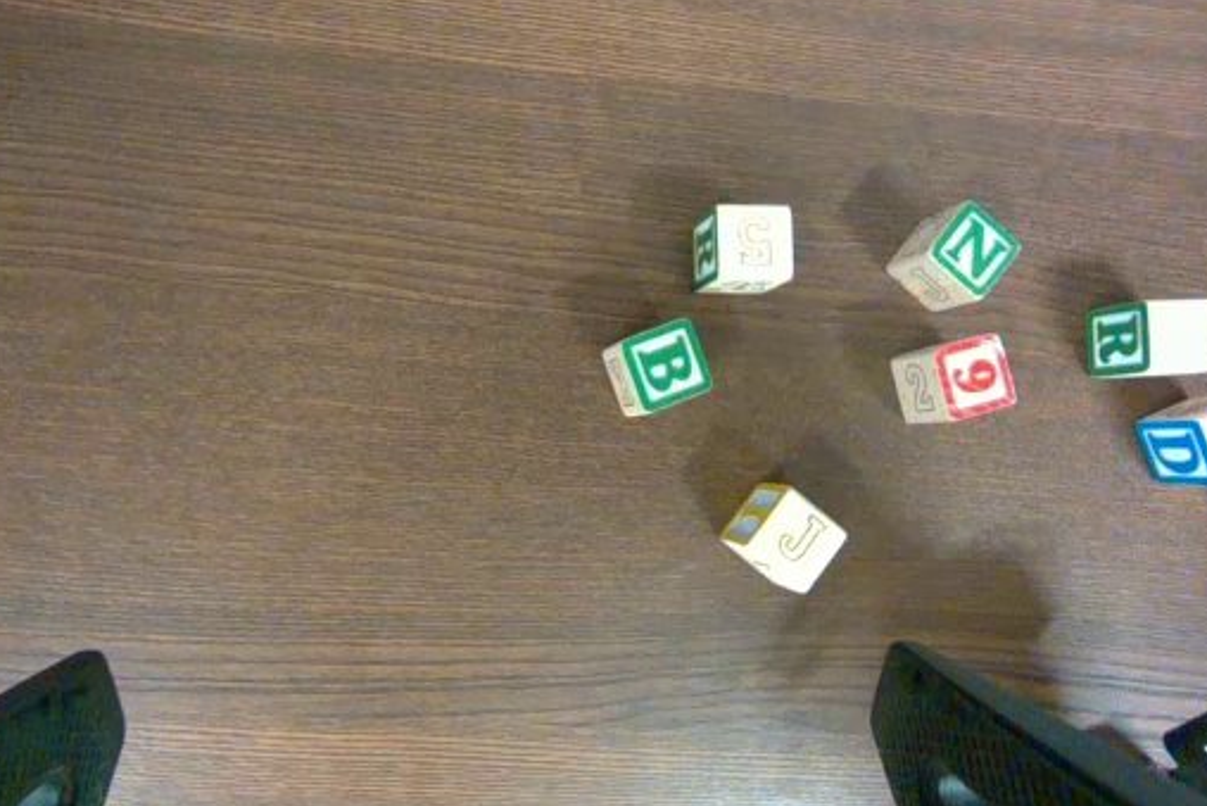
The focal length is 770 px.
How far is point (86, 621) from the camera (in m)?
0.30
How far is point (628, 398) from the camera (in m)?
0.31
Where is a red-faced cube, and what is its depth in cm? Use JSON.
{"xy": [953, 379], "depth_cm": 30.7}
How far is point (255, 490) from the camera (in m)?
0.31
